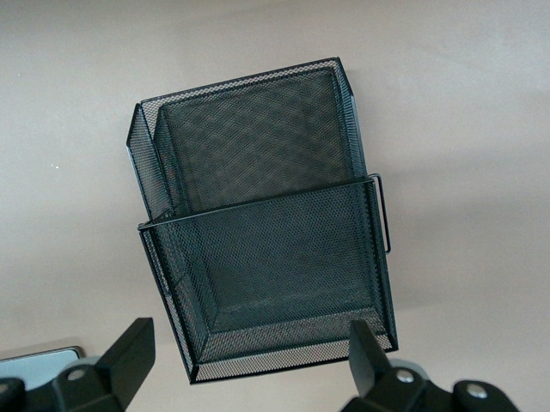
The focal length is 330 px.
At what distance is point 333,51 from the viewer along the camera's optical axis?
443 millimetres

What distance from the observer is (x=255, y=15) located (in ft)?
1.432

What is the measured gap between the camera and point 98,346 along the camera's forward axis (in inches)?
21.84

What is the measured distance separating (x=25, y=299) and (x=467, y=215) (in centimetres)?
70.9

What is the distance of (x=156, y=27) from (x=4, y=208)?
0.359m

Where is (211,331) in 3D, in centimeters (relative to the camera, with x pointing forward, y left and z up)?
(47.3, 9.3, -17.8)

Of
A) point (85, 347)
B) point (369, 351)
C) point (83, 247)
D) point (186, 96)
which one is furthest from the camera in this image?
point (85, 347)

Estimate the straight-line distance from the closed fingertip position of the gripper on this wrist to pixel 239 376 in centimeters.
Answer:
26.2

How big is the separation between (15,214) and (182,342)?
34.7cm

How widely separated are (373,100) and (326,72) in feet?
0.248

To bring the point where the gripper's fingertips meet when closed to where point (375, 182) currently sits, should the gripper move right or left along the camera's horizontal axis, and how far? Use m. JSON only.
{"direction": "right", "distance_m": 0.113}

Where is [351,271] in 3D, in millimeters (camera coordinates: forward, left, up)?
(499, -112, -97)

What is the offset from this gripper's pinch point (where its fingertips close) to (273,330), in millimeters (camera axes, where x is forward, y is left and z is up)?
(282, -6, -106)

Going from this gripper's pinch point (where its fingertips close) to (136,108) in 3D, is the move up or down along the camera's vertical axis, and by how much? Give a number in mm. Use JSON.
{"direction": "up", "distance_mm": 174}

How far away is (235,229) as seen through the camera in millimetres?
497

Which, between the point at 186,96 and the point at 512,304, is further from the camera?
the point at 512,304

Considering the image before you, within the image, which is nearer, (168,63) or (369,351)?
(369,351)

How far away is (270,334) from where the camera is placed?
0.439 metres

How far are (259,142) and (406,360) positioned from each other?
426 millimetres

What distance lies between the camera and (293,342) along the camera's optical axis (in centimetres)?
41.2

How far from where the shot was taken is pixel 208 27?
1.447 feet

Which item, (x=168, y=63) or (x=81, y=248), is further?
(x=81, y=248)

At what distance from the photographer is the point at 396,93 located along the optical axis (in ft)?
1.485

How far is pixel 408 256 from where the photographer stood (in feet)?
1.653

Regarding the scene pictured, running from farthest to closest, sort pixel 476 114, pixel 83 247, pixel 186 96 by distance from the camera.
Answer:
1. pixel 83 247
2. pixel 476 114
3. pixel 186 96

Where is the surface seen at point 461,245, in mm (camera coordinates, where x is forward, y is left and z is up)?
(498, -277, -58)

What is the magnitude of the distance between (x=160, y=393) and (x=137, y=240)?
0.918 feet
